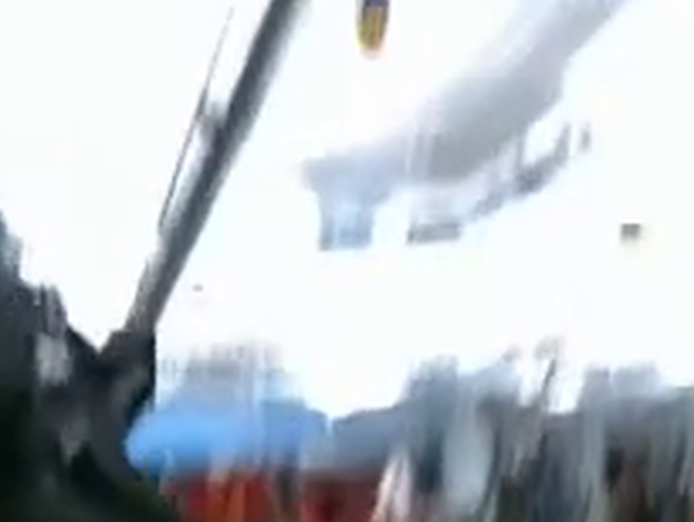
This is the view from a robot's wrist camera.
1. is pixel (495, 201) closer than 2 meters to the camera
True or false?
false
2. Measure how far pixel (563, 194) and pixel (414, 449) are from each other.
approximately 1.25 meters
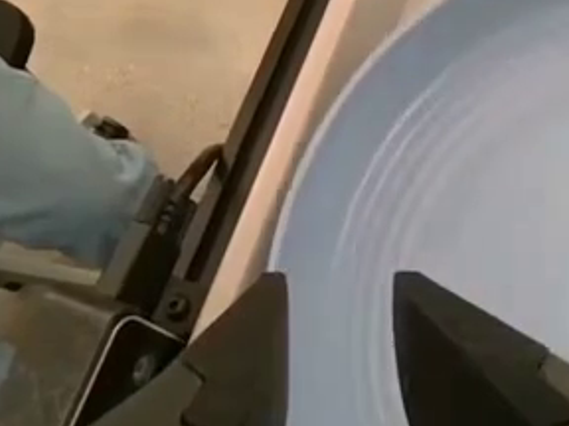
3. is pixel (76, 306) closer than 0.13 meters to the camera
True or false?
false
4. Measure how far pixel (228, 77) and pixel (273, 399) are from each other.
approximately 0.96 meters
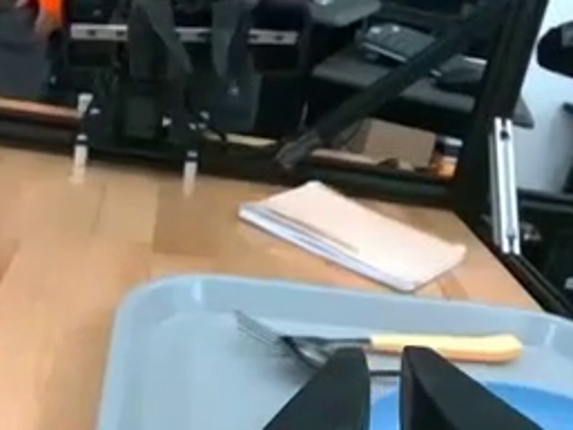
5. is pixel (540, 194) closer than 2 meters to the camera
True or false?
true
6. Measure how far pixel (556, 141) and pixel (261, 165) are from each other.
approximately 2.77 meters
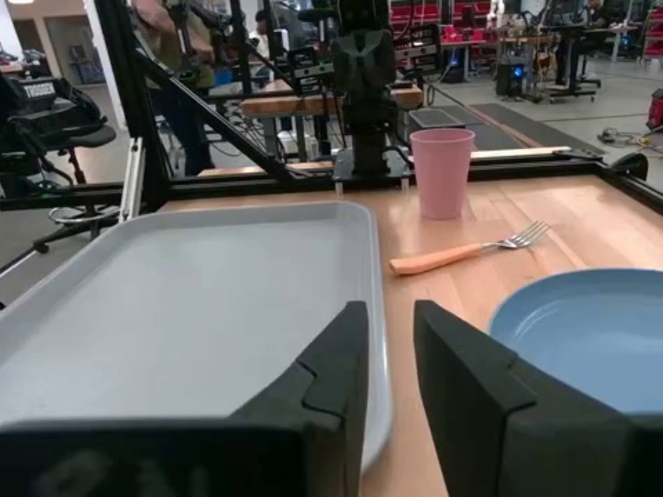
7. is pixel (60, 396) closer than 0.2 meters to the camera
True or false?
false
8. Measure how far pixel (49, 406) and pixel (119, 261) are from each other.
approximately 0.25 meters
